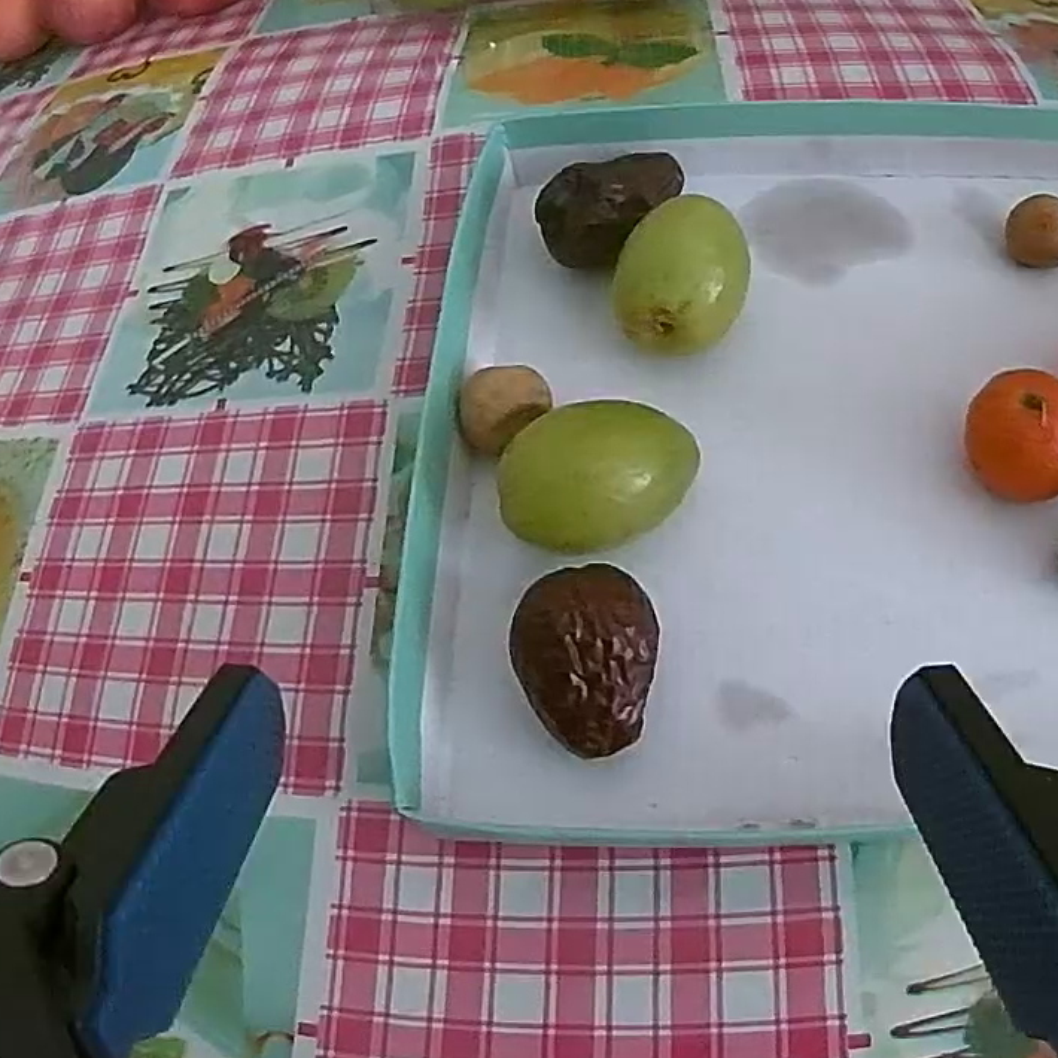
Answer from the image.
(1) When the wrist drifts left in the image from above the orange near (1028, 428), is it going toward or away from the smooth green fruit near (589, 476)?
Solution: toward
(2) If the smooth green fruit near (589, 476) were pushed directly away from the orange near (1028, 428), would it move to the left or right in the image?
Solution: left
